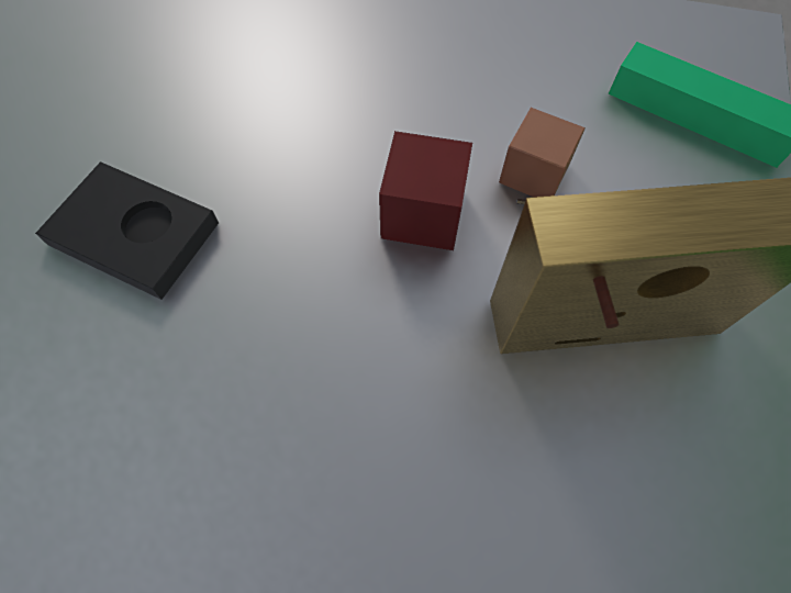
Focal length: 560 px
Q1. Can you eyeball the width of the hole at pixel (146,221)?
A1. ~28 mm

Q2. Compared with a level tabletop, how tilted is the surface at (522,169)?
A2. ~90 deg

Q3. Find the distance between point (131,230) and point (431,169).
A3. ~171 mm

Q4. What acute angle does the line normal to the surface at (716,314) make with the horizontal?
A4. ~0 deg

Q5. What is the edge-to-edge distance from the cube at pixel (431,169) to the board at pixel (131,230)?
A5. ~94 mm

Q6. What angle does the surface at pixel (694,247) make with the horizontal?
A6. ~2 deg

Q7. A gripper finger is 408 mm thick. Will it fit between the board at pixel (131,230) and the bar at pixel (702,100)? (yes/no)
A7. no

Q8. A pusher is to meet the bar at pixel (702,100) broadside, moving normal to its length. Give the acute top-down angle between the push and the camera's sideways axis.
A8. ~57 deg

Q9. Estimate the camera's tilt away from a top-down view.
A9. ~26 deg

